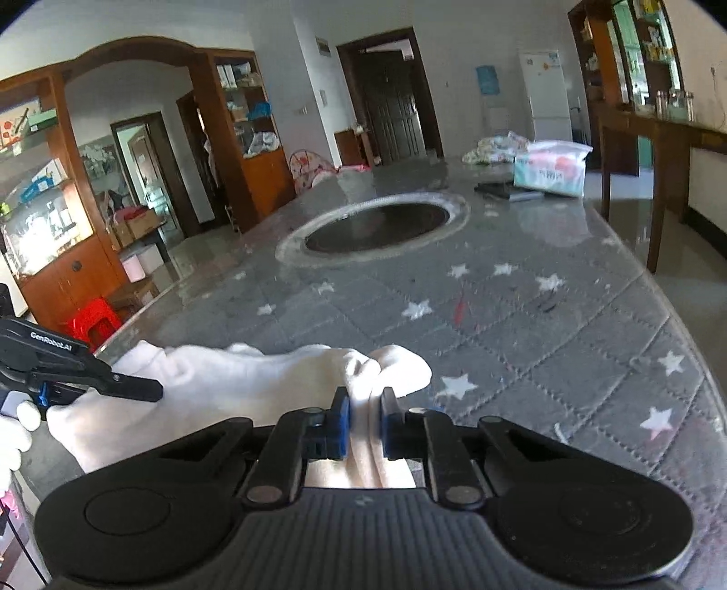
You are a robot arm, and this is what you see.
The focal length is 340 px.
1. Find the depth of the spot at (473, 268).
Approximately 12.7 inches
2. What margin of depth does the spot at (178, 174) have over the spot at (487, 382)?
Approximately 148.1 inches
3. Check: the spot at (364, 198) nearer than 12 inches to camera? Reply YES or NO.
NO
